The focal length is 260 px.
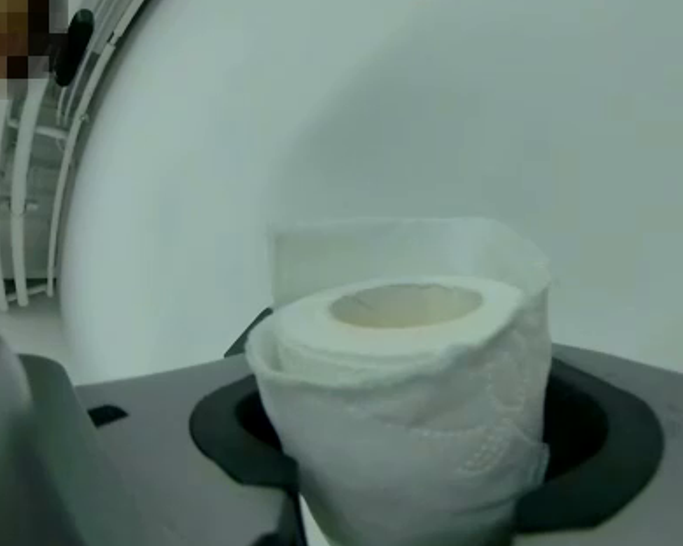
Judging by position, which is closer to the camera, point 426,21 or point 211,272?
point 426,21

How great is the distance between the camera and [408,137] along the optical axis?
271mm

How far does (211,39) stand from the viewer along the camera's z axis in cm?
45.8

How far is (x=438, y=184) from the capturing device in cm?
26.3

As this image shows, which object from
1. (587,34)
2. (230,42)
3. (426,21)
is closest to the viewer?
(587,34)

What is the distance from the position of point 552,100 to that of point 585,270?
19.2 cm

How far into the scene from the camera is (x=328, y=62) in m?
0.311

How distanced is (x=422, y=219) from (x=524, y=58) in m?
0.229

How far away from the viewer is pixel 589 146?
173 millimetres

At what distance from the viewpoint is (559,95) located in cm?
17.6

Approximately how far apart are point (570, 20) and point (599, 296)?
1.110 ft

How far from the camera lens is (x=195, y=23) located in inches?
19.76

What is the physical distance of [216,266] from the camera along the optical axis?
46.9 centimetres

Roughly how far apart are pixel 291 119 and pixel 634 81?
46.0 centimetres

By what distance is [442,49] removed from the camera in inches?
9.07

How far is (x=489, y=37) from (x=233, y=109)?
1.408 feet

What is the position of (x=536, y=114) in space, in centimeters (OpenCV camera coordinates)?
(20.2, -16.3, 19.5)

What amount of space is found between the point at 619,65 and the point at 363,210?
361 millimetres

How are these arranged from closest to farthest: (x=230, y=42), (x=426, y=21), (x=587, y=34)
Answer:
(x=587, y=34) < (x=426, y=21) < (x=230, y=42)

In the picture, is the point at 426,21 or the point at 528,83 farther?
the point at 426,21

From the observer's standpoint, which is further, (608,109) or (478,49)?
(478,49)

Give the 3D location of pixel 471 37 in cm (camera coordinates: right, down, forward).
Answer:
(14.3, -28.0, 20.9)

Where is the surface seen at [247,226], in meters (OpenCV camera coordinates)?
(-0.147, -0.067, 0.416)
